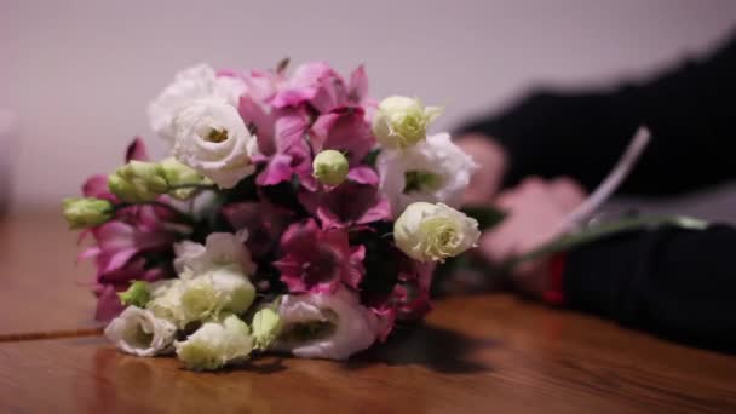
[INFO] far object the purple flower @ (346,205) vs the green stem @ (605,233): green stem
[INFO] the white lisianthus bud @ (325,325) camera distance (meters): 0.711
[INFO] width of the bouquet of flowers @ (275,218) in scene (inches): 9.6
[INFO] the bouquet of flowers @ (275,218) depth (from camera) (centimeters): 72.0
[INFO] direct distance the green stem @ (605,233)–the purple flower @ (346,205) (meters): 0.298
